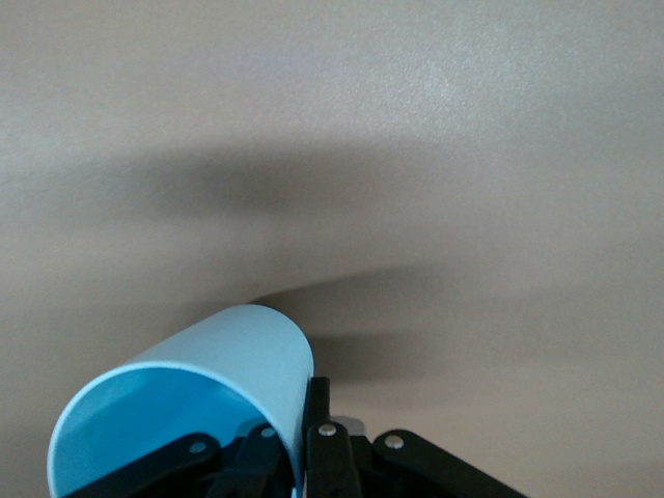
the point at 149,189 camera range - 18cm.
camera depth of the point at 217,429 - 18cm.
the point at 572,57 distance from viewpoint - 16cm.
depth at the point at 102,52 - 16cm.
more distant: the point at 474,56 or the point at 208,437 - The point at 474,56.
